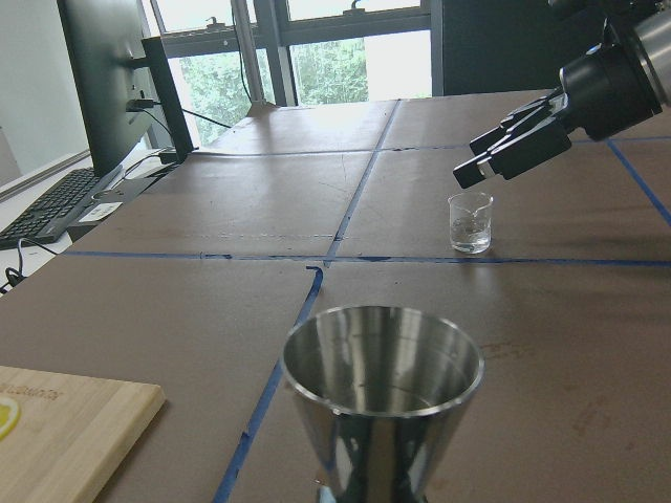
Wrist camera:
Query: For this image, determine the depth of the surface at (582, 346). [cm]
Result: 41.6
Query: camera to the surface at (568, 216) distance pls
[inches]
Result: 24.3
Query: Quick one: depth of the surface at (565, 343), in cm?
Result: 42.2
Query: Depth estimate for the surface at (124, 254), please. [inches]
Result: 26.6
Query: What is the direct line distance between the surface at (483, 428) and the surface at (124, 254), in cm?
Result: 52.7
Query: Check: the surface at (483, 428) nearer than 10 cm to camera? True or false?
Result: False.
